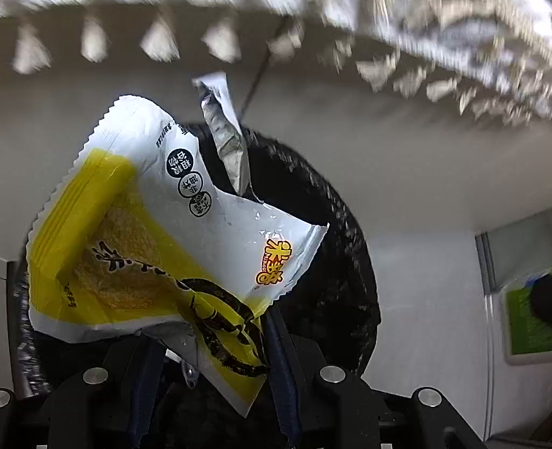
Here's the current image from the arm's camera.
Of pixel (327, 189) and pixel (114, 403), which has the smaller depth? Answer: pixel (114, 403)
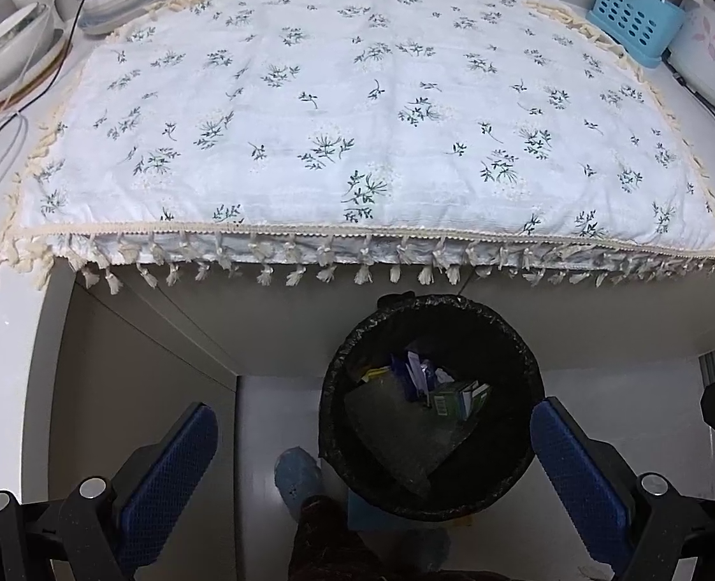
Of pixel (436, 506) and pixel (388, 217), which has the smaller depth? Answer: pixel (388, 217)
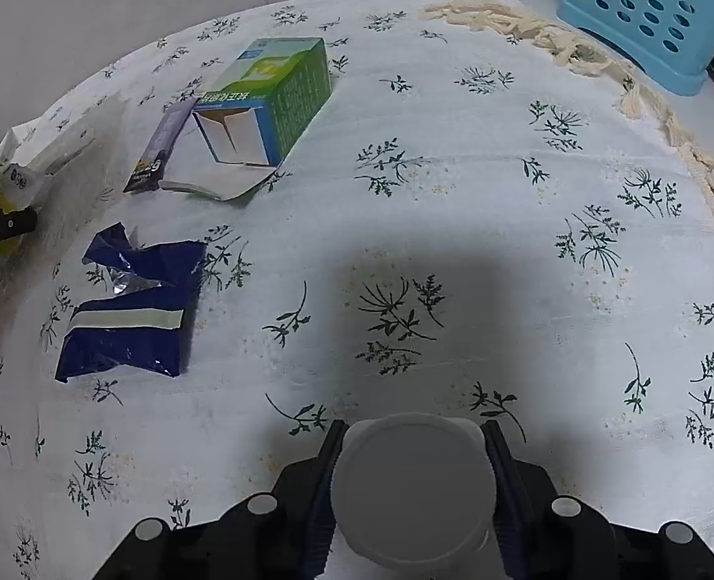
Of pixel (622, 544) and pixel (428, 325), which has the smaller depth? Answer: pixel (622, 544)
